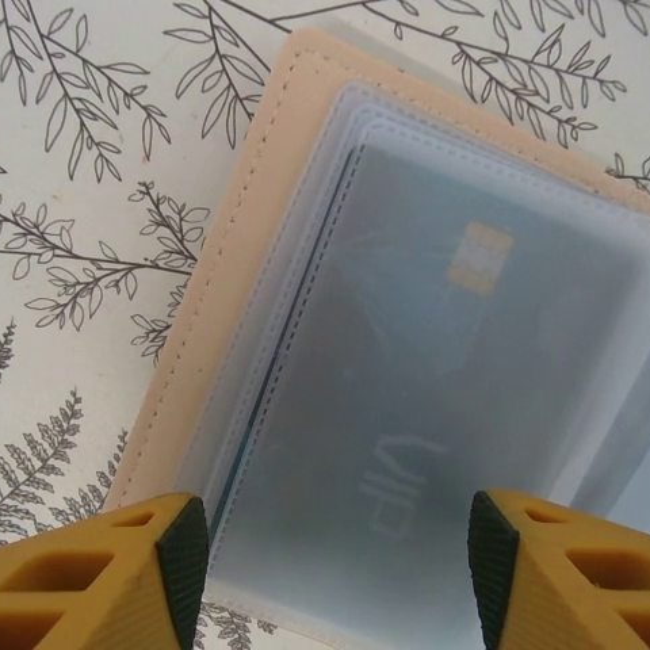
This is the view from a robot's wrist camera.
Q: Using the camera on my hand, how far up or down is the grey card at column 443, row 366 from where I point in m? Answer in a sentence.
A: According to the wrist camera, the grey card at column 443, row 366 sits relative to the claw's center line at 0.021 m up.
Q: Which gripper-frame move puts the fingers right at the card holder at column 220, row 271 in m? Answer in a sentence.
A: Relative to the jaws and in their own frame, the card holder at column 220, row 271 is 0.023 m left, 0.036 m up and 0.026 m forward.
Q: What lateral correction lines the TCP up with the grey card at column 443, row 366 in m? Answer in a sentence.
A: The lateral shift required before the jaws line up with the grey card at column 443, row 366 is 0.019 m right.
Q: I want to know how far the grey card at column 443, row 366 is from the camera. Measure in m. Answer in a sentence.
A: The distance between the camera and the grey card at column 443, row 366 comes out to 0.099 m.
